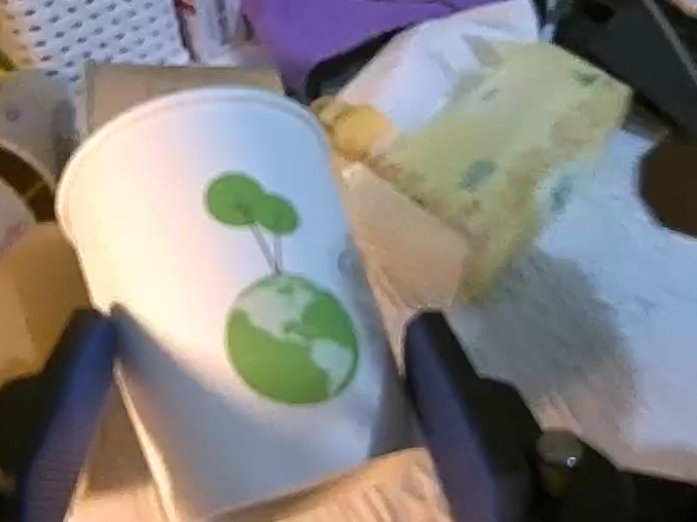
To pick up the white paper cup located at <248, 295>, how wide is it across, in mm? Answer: 51 mm
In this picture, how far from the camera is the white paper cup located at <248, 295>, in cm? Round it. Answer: 11 cm
